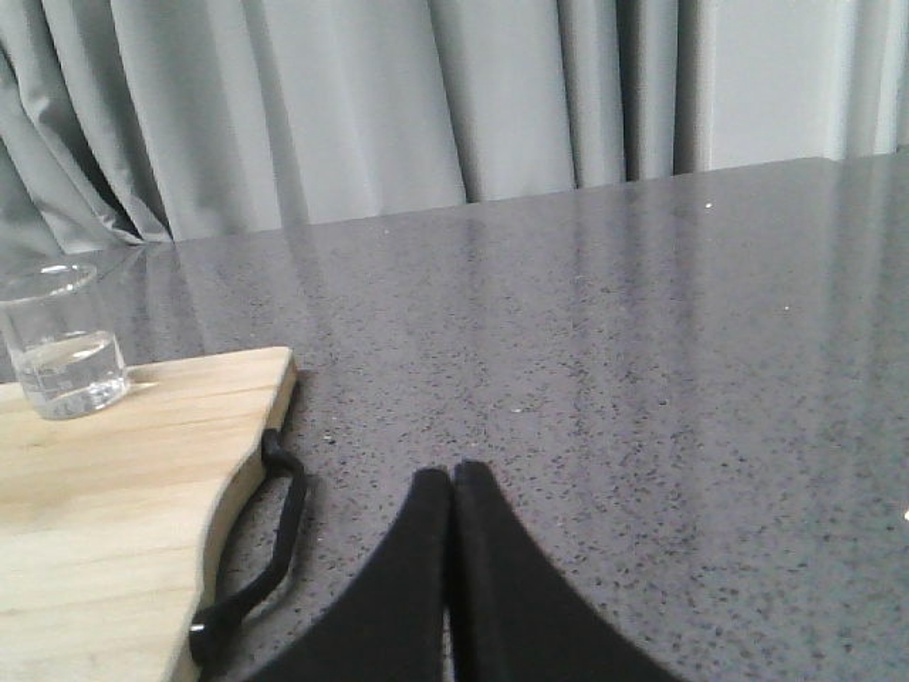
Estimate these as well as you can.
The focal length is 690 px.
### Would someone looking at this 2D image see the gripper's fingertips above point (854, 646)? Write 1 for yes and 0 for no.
1

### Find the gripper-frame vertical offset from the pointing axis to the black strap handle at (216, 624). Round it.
down 3 in

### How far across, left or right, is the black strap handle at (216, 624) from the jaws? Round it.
left 3 in

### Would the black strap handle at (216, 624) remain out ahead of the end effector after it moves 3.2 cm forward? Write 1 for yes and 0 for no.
1

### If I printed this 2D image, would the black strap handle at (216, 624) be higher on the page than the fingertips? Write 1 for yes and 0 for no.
0

